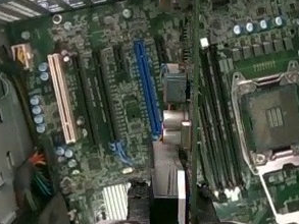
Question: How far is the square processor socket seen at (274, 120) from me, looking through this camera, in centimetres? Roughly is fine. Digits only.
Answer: 39

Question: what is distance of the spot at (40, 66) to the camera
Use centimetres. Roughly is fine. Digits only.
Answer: 38

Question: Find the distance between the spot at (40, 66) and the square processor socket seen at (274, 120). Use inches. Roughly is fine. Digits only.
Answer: 9

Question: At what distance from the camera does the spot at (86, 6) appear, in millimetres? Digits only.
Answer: 376

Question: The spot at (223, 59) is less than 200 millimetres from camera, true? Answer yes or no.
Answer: no

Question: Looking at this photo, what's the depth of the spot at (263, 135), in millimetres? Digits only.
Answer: 394

